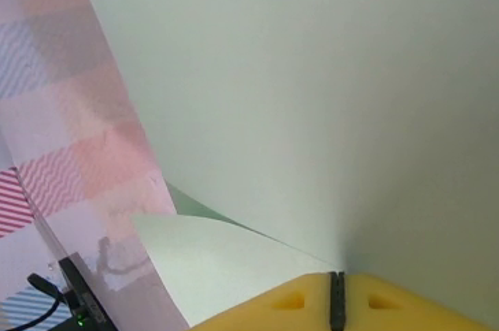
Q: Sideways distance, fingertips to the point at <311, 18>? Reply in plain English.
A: Maybe 0.004 m to the left.
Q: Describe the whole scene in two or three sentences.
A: Large, pale greenish-white sheets that look like paper fill most of the view, with one pointed flap near the lower middle. Yellow gripper fingers with dark inner edges reach in from the bottom. On the left is a pink, white and blue checked and striped surface, with a black device and cable in the lower corner.
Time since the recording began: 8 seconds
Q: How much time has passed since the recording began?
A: 8 seconds
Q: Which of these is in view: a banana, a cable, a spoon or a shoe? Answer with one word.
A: Cable
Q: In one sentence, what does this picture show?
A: A yellow gripper is close to pale, paper-like sheets lying over a checked, mostly pink surface.
